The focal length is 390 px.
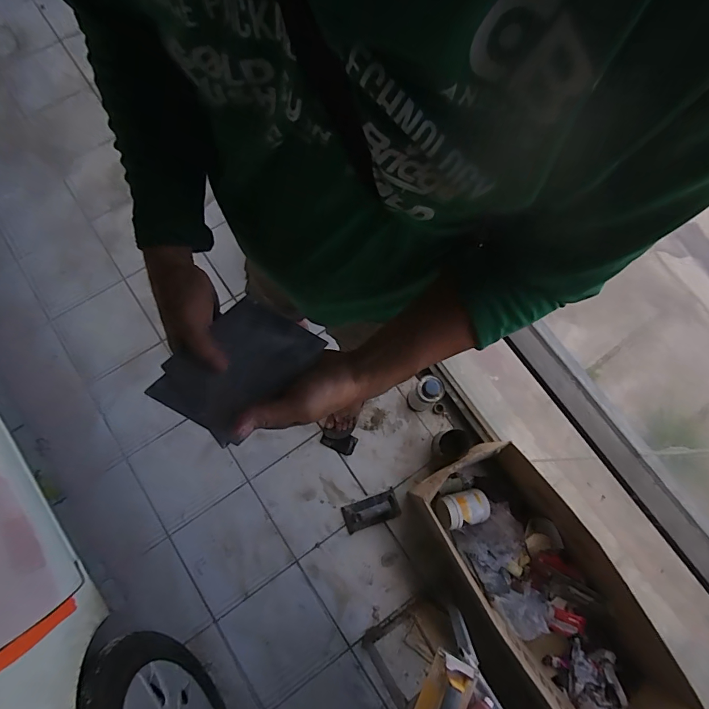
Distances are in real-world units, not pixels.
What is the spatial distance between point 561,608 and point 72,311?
190.1cm

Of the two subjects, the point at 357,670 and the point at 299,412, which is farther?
the point at 357,670

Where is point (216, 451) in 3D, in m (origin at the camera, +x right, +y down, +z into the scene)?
(-0.471, 0.336, 1.322)

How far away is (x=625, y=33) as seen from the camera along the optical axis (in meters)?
0.156

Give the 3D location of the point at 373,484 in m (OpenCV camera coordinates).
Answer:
(0.063, 0.442, 1.304)

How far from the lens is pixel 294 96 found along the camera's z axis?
0.238 metres

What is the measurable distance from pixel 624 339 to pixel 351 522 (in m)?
1.793

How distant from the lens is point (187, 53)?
255 mm

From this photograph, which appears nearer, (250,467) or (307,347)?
(307,347)

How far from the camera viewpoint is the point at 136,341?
4.844 ft

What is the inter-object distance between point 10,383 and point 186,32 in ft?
4.703

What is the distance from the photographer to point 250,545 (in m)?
1.255

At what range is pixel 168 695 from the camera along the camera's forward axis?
0.958 metres

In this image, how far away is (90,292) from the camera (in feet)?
4.575

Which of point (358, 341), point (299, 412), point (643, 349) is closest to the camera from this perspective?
point (299, 412)

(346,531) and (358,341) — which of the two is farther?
(346,531)

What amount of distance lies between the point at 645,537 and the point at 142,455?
6.008 feet

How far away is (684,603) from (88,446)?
2.113m

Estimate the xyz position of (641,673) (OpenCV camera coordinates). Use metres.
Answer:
(0.769, 0.858, 1.025)

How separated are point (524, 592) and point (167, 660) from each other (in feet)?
3.347

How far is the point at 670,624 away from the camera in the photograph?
48.49 inches

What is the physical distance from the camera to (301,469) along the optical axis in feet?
4.285

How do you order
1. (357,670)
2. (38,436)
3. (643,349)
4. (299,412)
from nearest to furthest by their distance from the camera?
(299,412) → (357,670) → (38,436) → (643,349)
